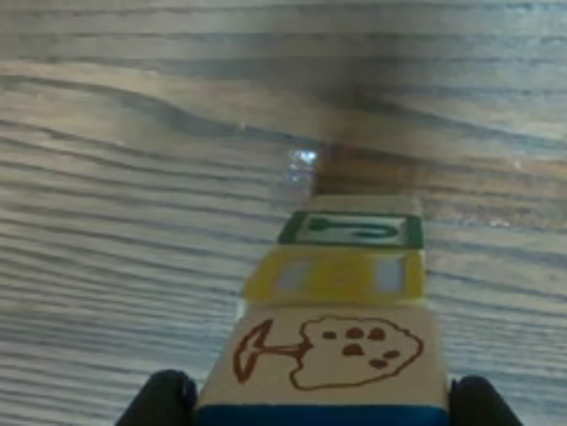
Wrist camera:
(1) Find the distance between the point at 485,262 and the point at 304,278. In centimetres, please.
Solution: 9.6
(2) Find the distance between the point at 161,257 and the tower near 337,281. In centimetres, please.
Solution: 10.7
(3) Find the distance between the point at 335,205 and the point at 521,15. In centimetres, please.
Solution: 7.0
(4) Find the distance between the point at 168,203 and the point at 156,163. In centimetres, please.
Solution: 1.2
(5) When you look at this photo, can you tell me which of the two, the tower near 337,281 or the point at 485,262, is positioned farther away from the camera that took it?
Solution: point at 485,262
